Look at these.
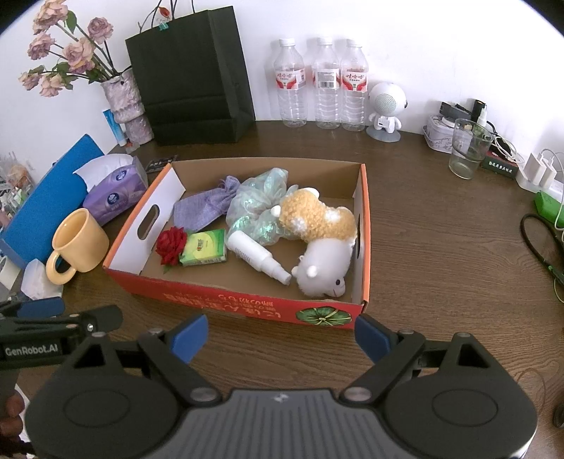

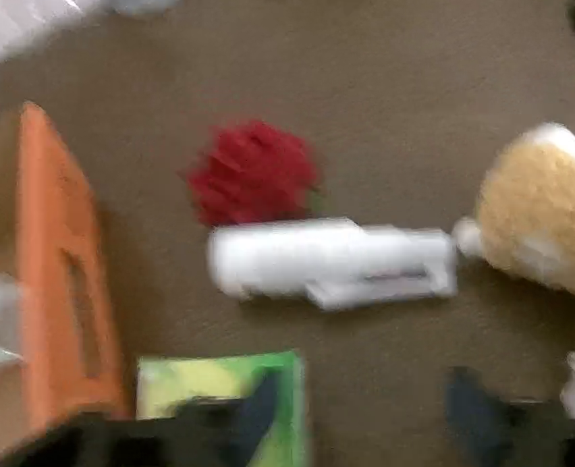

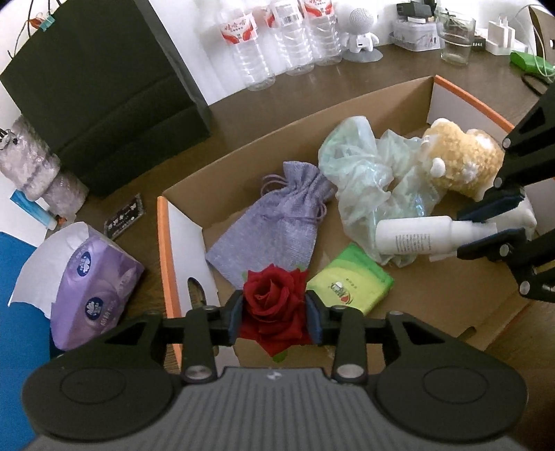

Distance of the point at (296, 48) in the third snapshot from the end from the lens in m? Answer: 0.444
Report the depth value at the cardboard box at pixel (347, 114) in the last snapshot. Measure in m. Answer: 0.230
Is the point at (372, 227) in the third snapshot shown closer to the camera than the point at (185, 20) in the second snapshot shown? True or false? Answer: true
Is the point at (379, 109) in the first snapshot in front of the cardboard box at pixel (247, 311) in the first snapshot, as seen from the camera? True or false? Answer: false
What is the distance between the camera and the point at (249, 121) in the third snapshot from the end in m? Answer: 0.598
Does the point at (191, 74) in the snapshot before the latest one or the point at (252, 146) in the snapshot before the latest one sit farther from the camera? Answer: point at (191, 74) in the snapshot before the latest one
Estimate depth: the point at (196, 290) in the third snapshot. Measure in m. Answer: 0.203
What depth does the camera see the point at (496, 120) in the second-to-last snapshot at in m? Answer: 0.253
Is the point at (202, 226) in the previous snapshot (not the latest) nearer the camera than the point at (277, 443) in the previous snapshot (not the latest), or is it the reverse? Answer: point at (277, 443) in the previous snapshot (not the latest)
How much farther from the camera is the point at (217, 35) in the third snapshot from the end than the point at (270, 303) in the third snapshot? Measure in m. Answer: 0.218
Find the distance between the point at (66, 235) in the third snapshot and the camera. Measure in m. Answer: 0.207
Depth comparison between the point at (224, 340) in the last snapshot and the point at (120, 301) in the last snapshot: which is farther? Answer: point at (120, 301) in the last snapshot
